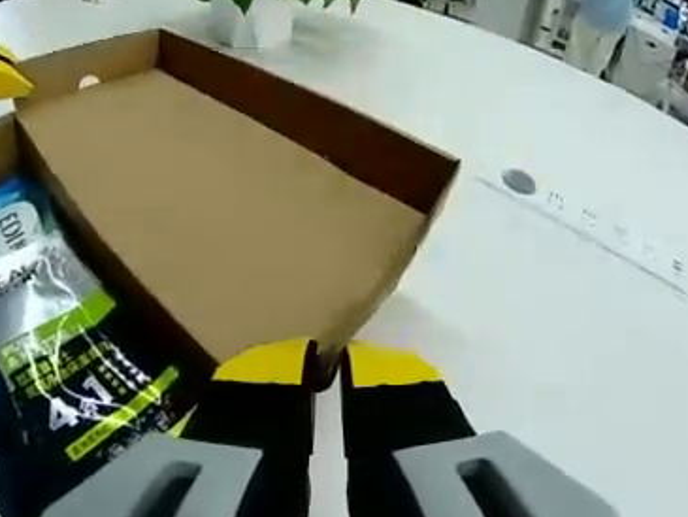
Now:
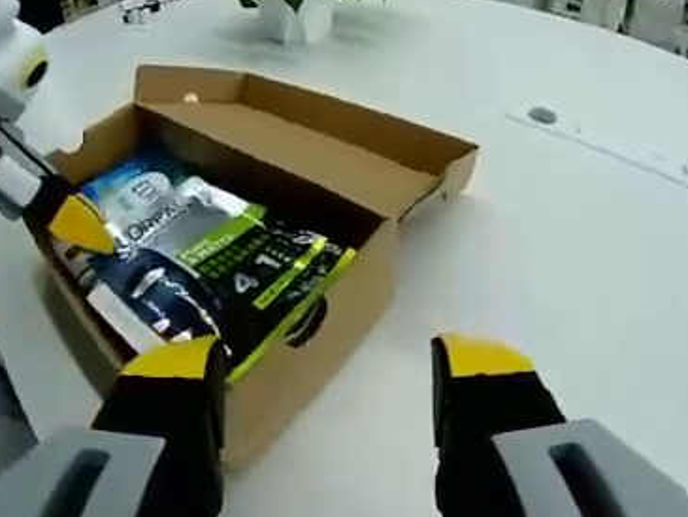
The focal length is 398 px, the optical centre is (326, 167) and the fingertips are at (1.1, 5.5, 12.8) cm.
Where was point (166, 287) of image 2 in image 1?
out of view
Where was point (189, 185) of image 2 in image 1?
[46, 241]
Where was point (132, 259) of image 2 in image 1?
out of view
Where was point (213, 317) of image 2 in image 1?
[18, 456]
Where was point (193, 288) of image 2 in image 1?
[5, 405]
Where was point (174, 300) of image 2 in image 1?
out of view
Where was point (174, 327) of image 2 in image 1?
out of view
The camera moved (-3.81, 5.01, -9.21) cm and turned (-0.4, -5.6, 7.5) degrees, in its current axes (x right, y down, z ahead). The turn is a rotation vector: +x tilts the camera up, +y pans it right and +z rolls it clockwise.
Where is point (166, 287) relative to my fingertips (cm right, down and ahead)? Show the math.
Same point in image 1: out of view, so can't triangulate
Estimated depth ≈ 21.0 cm
Right of the camera ≈ -9.2 cm
Down from the camera ≈ 7.0 cm
Offset = (right, down, depth) - fingertips = (-9.2, 7.0, 21.0) - (1.1, 5.5, 12.8) = (-10.3, 1.5, 8.2) cm
Would the fingertips close on that exact spot? no
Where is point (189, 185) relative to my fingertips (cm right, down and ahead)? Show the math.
Same point in image 1: (46, 241)
Lens distortion: too large to triangulate
Estimated depth ≈ 31.0 cm
Right of the camera ≈ -11.1 cm
Down from the camera ≈ 1.5 cm
Offset = (right, down, depth) - fingertips = (-11.1, 1.5, 31.0) - (1.1, 5.5, 12.8) = (-12.2, -4.0, 18.2) cm
Would the fingertips close on that exact spot? no
